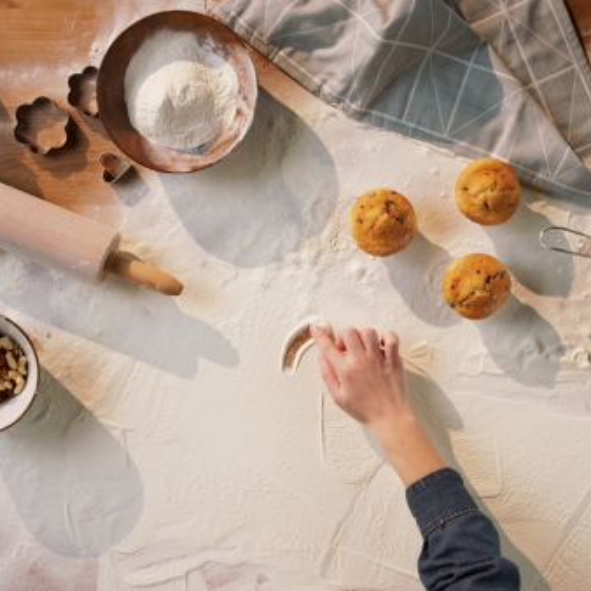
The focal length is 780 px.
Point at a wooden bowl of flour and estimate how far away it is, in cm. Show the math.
Location: (177, 91)
Endpoints: (146, 165), (208, 18)
Apparent size = √((208 − 146)² + (165 − 18)²) = 160 px
True size ≈ 18.2 cm
Distance from the camera = focal length × true size / apparent size = 780 × 18.2 / 160 = 88.7 cm
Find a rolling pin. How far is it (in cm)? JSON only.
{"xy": [23, 224], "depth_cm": 85.8}
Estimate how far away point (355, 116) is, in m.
0.925
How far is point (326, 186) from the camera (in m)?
0.926
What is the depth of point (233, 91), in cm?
88.8
